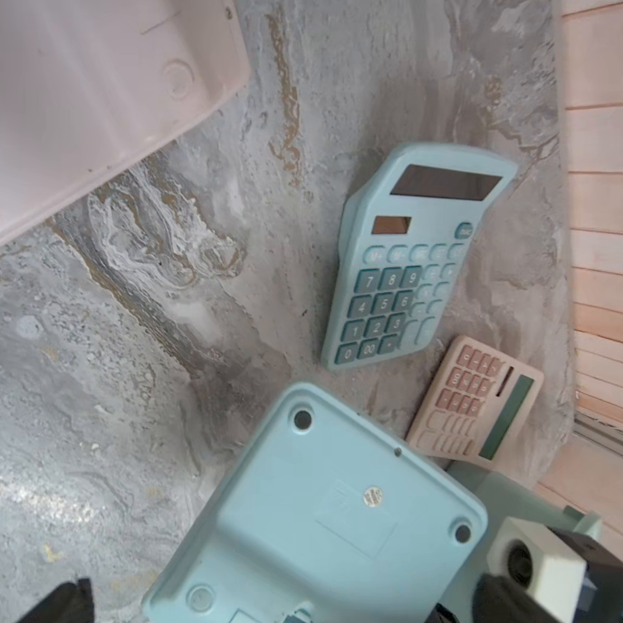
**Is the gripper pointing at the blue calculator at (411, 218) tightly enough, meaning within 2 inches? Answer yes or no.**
no

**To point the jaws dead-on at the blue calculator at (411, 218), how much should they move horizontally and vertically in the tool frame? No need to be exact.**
8 centimeters to the right, 5 centimeters up

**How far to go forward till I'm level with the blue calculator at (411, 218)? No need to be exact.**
19 centimeters

